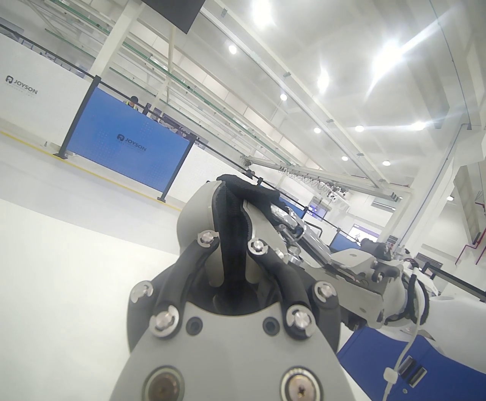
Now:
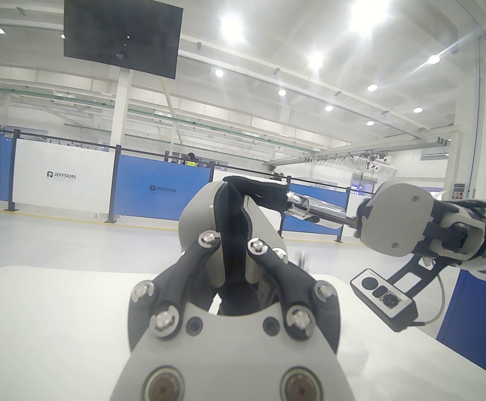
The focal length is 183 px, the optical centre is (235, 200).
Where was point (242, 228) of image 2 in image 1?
moved
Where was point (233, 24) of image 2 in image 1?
[265, 8]
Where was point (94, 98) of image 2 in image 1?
[90, 14]
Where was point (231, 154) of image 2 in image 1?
[214, 135]
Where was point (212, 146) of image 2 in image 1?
[198, 119]
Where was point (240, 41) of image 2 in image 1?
[265, 29]
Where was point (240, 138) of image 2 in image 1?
[228, 122]
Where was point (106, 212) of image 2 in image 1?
[59, 144]
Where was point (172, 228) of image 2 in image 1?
[128, 187]
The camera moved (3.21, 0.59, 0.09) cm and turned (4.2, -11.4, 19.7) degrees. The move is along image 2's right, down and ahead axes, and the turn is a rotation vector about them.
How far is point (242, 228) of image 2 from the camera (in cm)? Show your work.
Match in image 1: it moved, so can't triangulate
Depth by eye ≈ 11.9 cm
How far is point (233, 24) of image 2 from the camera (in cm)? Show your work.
Match in image 1: (265, 8)
Lens distortion: too large to triangulate
Depth by eye ≈ 316.7 cm
